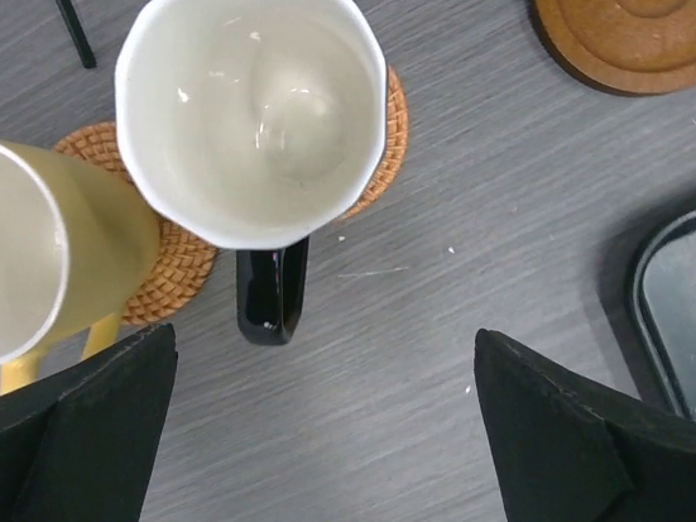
Along the camera's viewing axis, the spot at pixel (x=545, y=515) is 0.10 m out.
The photo places the spot at pixel (x=672, y=440) at a depth of 0.07 m.
The spot at pixel (x=628, y=101) sits 0.27 m from the camera.
Of the spot at pixel (x=95, y=367) and the spot at pixel (x=330, y=335), the one farther from the camera is the spot at pixel (x=330, y=335).
Seen from the camera, of the spot at pixel (x=634, y=212) and the spot at pixel (x=30, y=398) the further one is the spot at pixel (x=634, y=212).
The segment joining the spot at pixel (x=30, y=398) and the spot at pixel (x=628, y=101) has a length of 0.28 m.
Measured in 3D, the distance from the spot at pixel (x=330, y=335) to the spot at pixel (x=672, y=440) is 0.22 m.
